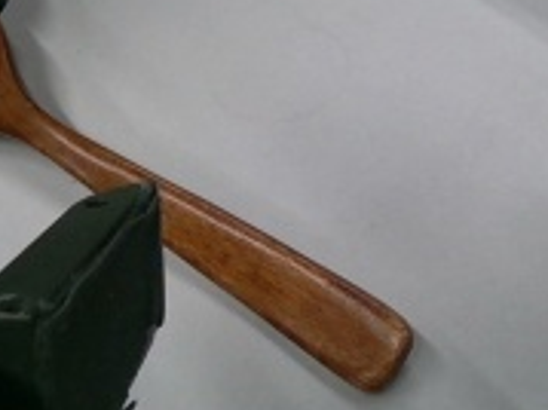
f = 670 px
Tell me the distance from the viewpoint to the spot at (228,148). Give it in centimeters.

About 16.8 centimeters

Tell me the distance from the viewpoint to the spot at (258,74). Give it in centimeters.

About 18.2 centimeters

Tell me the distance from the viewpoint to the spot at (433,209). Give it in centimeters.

About 15.1 centimeters

